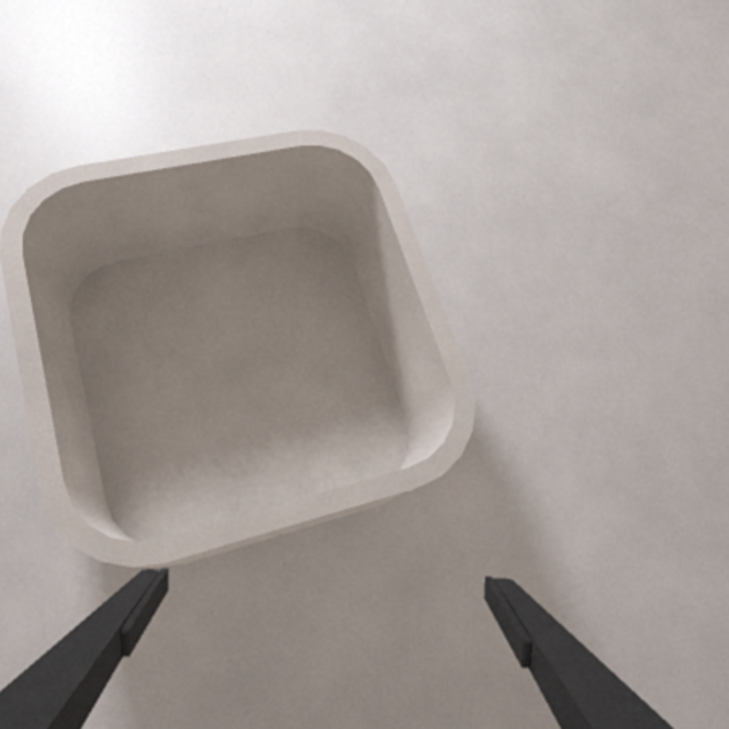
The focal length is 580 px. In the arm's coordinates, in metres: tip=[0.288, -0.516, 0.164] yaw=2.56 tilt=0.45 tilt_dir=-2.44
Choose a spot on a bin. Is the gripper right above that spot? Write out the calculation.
Bin: pixel (227, 345)
Where the gripper would land: (281, 574)
Error right in the picture ≈ -0.031 m
Error up in the picture ≈ 0.106 m
Picture right, in the arm's axes = (cos(yaw), sin(yaw)) = (cos(2.56), sin(2.56)) = (-0.836, 0.549)
Picture up, in the arm's axes = (-sin(yaw), cos(yaw)) = (-0.549, -0.836)
Move = error right × picture right + error up × picture up = -0.031 × (-0.836, 0.549) + 0.106 × (-0.549, -0.836) = (-0.032, -0.106) m
Goal = tip + move = (0.288, -0.516) + (-0.032, -0.106) = (0.256, -0.622) m
Distance to move = √((-0.032)² + (-0.106)²) = 0.111 m
Lined up (within 0.02 m)? 0.111 ≥ 0.02, so no
